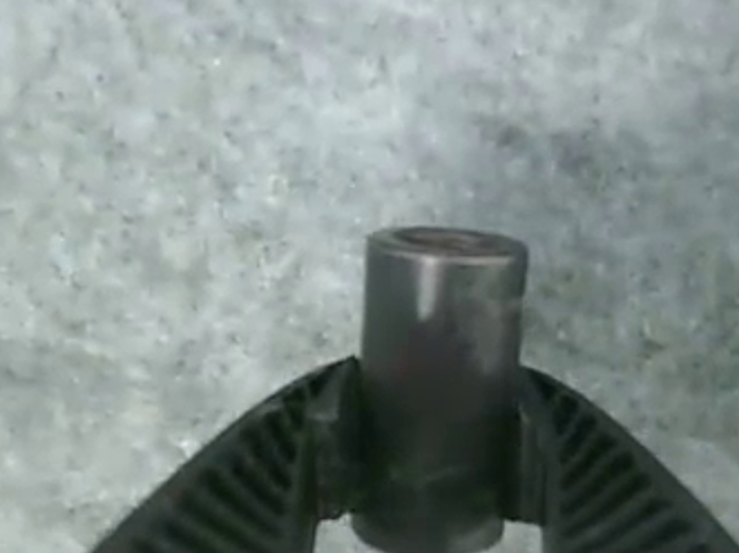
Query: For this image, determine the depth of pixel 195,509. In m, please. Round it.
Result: 0.10
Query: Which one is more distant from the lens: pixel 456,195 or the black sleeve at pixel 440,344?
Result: pixel 456,195
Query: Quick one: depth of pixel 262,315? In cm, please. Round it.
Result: 14
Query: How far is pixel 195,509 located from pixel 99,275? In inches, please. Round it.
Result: 2
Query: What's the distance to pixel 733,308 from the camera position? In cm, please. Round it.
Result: 13
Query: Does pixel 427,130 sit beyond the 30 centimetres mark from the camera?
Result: No.
